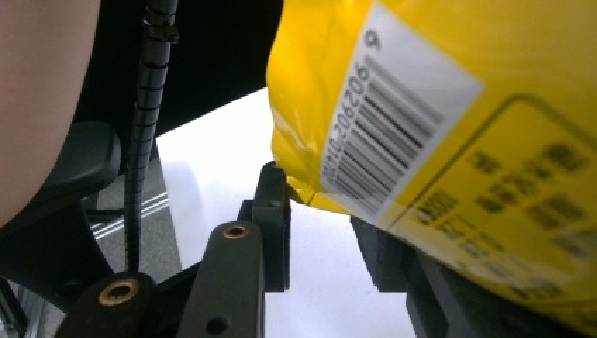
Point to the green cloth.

No green cloth visible

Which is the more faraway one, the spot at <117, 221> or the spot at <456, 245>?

The spot at <117, 221>

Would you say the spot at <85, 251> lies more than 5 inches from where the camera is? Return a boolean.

True

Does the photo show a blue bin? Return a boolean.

False

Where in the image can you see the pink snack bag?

No pink snack bag in view

